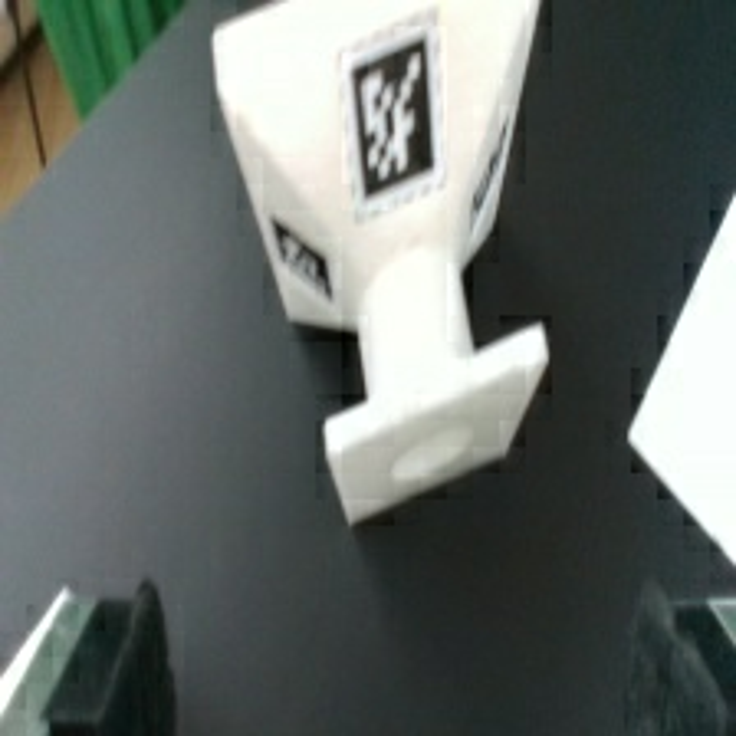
Relative to the camera, is the point at [353, 277] nearer than the point at [129, 274]? Answer yes or no.
=> Yes
Measure how far the point at [218, 274] and the point at [87, 156] are from each other. I need it in meters. Just the number.
=> 0.092
What's the camera's distance to the point at [50, 215] (meters)? Just the number.
=> 0.251
Please tell me the depth of the point at [87, 156] as seen from the camera. I need it in meters. Just the number.
=> 0.261
What is the distance between the point at [211, 468] and the point at [353, 691], measured point to point (meters)? Just the number.
=> 0.072
Which is closest to the camera between the point at [211, 468] and the point at [353, 691]?
=> point at [353, 691]
Guess how far the point at [218, 274] is from the lens. I need it in meters. Just the number.
=> 0.225
What is the true 3D distance from the point at [129, 274] to the point at [353, 277] (meters)? Just the number.
=> 0.122
